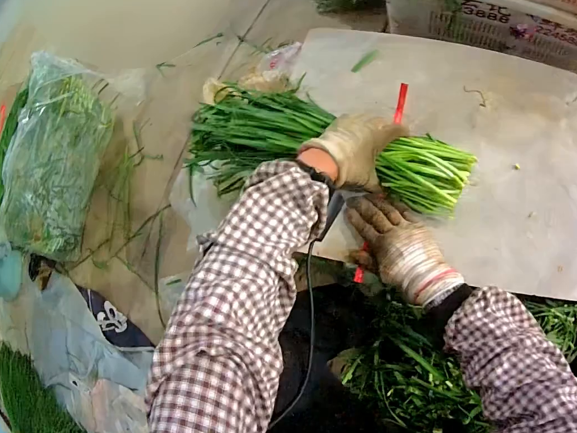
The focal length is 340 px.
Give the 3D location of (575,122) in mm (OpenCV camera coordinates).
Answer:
(480, -164, 415)

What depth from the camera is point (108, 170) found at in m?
1.080

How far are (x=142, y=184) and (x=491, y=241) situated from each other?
984 millimetres

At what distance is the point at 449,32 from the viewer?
64.1 cm

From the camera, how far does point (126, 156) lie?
3.529 feet

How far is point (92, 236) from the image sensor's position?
1.080 meters

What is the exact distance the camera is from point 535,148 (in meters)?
0.435

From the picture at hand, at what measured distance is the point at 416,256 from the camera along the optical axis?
0.415m

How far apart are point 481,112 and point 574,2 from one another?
1.093 feet

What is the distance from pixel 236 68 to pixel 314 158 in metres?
0.798

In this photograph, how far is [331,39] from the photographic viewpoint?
0.581 meters

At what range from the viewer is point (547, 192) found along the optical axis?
16.31 inches

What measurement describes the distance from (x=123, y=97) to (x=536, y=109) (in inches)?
51.79

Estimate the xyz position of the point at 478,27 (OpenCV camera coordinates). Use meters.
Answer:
(0.394, -0.423, 0.583)

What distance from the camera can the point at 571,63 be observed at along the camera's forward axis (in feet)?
1.781

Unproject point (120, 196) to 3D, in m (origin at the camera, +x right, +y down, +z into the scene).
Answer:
(-0.570, -0.061, 1.047)

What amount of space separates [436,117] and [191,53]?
3.014ft

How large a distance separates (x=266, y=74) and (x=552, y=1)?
0.622 metres
